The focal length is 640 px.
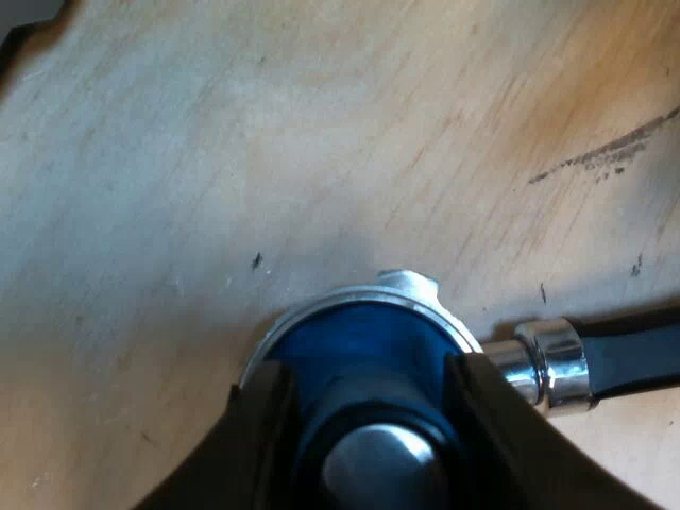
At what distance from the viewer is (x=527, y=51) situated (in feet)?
0.610

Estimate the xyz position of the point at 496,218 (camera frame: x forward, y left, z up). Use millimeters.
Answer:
(180, -41, 15)

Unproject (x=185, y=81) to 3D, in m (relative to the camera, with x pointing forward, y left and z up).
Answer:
(0.166, 0.042, 0.049)

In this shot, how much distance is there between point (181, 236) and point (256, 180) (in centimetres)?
2.4

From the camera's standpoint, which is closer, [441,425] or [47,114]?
[441,425]

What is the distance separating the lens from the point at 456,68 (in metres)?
0.181

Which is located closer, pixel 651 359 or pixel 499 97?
pixel 651 359

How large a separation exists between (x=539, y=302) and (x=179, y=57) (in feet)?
0.382

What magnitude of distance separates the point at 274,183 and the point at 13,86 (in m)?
0.067

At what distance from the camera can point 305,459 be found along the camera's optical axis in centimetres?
9.0

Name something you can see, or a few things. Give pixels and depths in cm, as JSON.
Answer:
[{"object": "wooden table", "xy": [267, 160], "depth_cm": 16.9}, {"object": "blue tamper", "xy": [350, 340], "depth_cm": 13.7}, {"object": "metal holder", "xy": [410, 284], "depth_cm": 15.5}]

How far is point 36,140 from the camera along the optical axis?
6.21 inches

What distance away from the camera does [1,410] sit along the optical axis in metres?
0.151

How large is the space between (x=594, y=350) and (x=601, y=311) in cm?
3.0

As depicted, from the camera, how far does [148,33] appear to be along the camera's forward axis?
165mm

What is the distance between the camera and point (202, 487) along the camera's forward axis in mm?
77

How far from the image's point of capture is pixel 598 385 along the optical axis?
0.512ft

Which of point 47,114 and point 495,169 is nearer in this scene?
point 47,114
